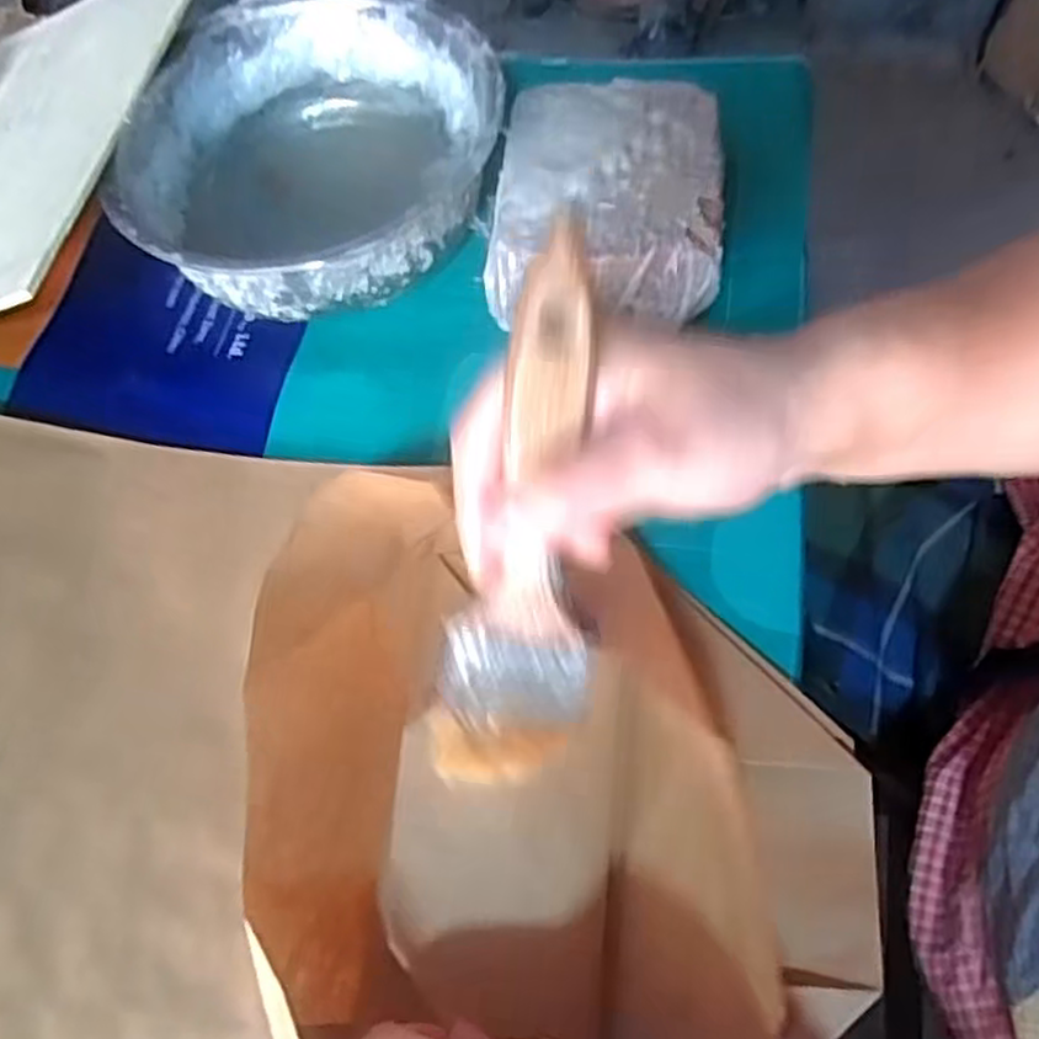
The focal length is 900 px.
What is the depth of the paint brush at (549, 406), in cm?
26.1
